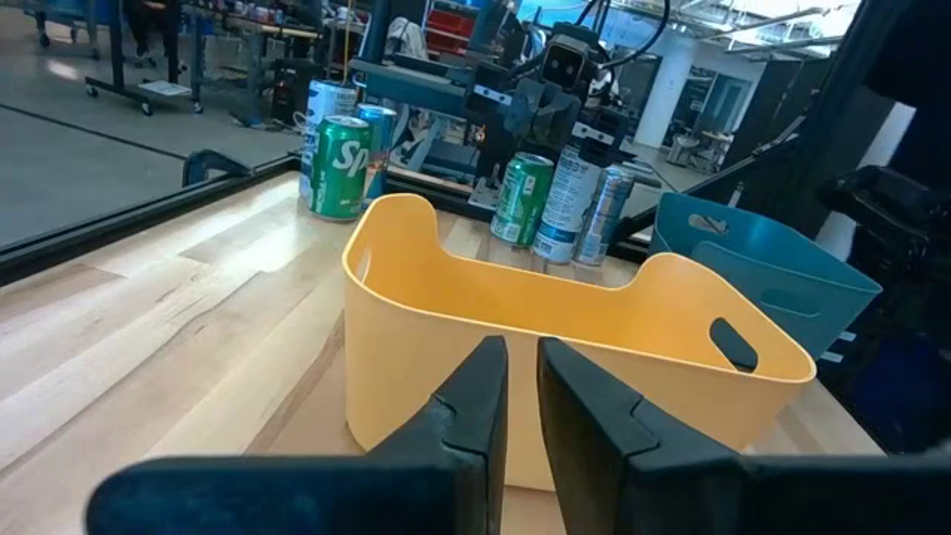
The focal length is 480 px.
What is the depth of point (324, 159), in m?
0.57
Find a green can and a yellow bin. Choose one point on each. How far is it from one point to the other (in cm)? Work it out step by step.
Green can: pixel (526, 185), depth: about 63.9 cm
Yellow bin: pixel (434, 299), depth: about 41.7 cm
Offset across the image: about 17.2 cm
Depth offset = 63.9 - 41.7 = 22.2 cm
Straight-line distance = sqrt(offset across the image^2 + depth offset^2) = sqrt(17.2^2 + 22.2^2) = 28.1 cm
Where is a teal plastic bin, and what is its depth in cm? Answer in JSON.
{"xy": [804, 287], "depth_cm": 46.0}
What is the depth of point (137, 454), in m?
0.25
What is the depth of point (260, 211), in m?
0.57
